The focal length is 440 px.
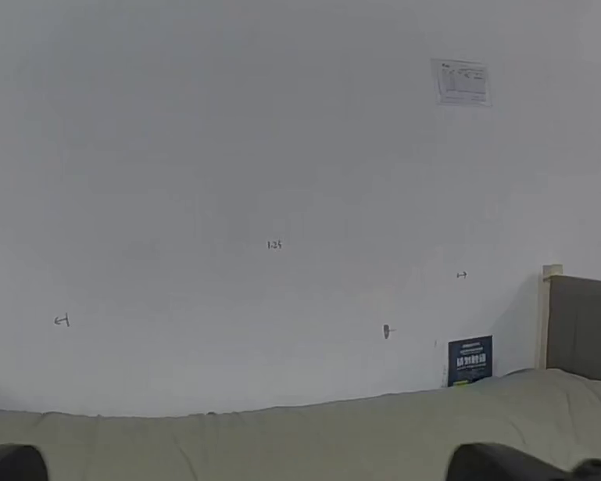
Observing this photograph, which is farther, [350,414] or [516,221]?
[516,221]

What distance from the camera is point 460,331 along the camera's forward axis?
54.63 inches

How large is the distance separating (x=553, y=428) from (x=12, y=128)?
5.490 ft

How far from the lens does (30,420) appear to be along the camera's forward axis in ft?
3.268

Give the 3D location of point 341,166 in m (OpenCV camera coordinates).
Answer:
(0.123, -0.221, 1.310)

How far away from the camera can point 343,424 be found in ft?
3.479

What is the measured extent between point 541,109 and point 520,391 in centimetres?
99.0

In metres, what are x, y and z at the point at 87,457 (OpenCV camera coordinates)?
(-0.463, 0.490, 0.835)

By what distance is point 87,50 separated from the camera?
116.4cm

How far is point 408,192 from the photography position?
135.1cm

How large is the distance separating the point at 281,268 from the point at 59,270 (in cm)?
65.4

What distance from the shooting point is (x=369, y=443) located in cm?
94.5

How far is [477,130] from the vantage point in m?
1.402

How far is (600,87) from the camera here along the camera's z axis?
1.514 m

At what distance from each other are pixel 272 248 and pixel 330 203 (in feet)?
0.713

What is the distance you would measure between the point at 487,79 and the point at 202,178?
1.030 metres

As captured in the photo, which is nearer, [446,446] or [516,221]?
[446,446]

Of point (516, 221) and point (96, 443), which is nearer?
point (96, 443)

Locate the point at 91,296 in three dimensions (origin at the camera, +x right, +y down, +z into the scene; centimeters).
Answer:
(-59.9, 16.3, 117.1)

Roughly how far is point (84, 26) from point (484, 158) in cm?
136.0

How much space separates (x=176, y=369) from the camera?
47.84 inches
